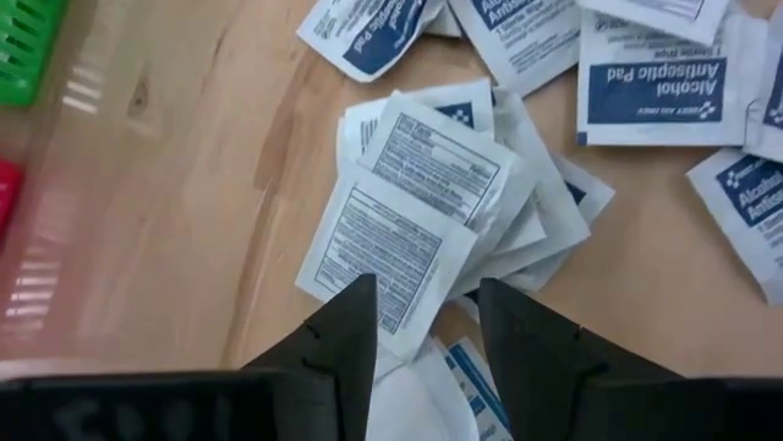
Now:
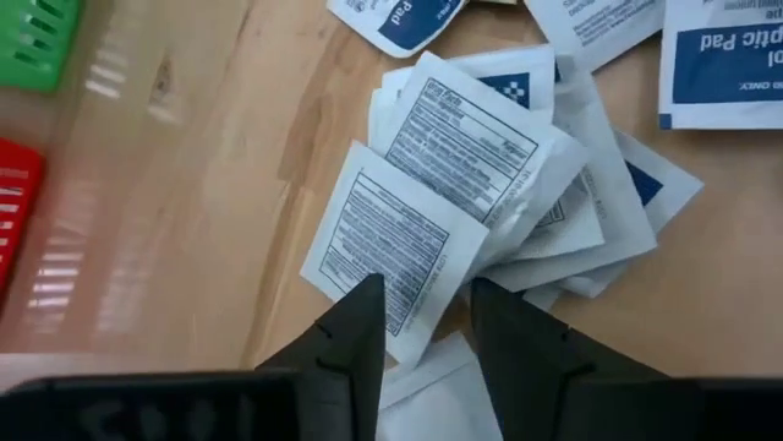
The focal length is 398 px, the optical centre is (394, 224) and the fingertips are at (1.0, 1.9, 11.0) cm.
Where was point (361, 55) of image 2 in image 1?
[327, 78]
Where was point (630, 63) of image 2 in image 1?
[556, 88]
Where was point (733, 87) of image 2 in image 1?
[632, 111]
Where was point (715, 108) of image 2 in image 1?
[619, 128]
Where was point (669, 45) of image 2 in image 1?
[584, 76]
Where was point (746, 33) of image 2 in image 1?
[641, 68]
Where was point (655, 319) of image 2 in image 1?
[587, 305]
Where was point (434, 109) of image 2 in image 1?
[408, 141]
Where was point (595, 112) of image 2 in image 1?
[529, 131]
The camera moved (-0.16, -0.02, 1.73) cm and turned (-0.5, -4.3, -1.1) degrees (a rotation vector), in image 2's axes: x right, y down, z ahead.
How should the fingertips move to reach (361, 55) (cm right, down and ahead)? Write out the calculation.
Match in image 1: (327, 78)
Lens distortion: small
Without the rotation = (327, 78) rotated by (0.5, 4.3, 1.1) degrees = (360, 74)
Disparity in y = 74 - 55 = 19 px
Pixels from centre = 74 - 224 = -150 px
Depth = (focal length × move down - pixels from centre × move ahead) / disparity = (398 × (-0.02) - (-150) × 1.73) / 19 = (-7.96 - (-259.5)) / 19 = 251.54 / 19 = 13.2 cm
Right of the camera = (x - centre x) × depth / focal length = (361 - 394) × 13.2 / 398 = -1.1 cm
Down from the camera = (y - centre y) × depth / focal length = (55 - 224) × 13.2 / 398 = -5.6 cm
From the fingertips = (right, down, depth) - fingertips = (-1.1, -5.6, 13.2) - (1.0, 1.9, 11.0) = (-2.1, -7.5, 2.2) cm
Would closing now pinch that exact spot? no
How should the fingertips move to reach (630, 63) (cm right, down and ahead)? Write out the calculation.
Match in image 1: (556, 88)
Lens distortion: small
Without the rotation = (556, 88) rotated by (0.5, 4.3, 1.1) degrees = (595, 83)
Disparity in x = 595 - 630 = -35 px
Pixels from centre = 595 - 394 = 201 px
Depth = (focal length × move right - pixels from centre × move ahead) / disparity = (398 × (-0.16) - 201 × 1.73) / (-35) = (-63.68 - 347.73) / (-35) = -411.41 / (-35) = 11.8 cm
Right of the camera = (x - centre x) × depth / focal length = (630 - 394) × 11.8 / 398 = 7.0 cm
Down from the camera = (y - centre y) × depth / focal length = (63 - 224) × 11.8 / 398 = -4.8 cm
From the fingertips = (right, down, depth) - fingertips = (7.0, -4.8, 11.8) - (1.0, 1.9, 11.0) = (6.0, -6.7, 0.8) cm
Would closing now pinch that exact spot? no
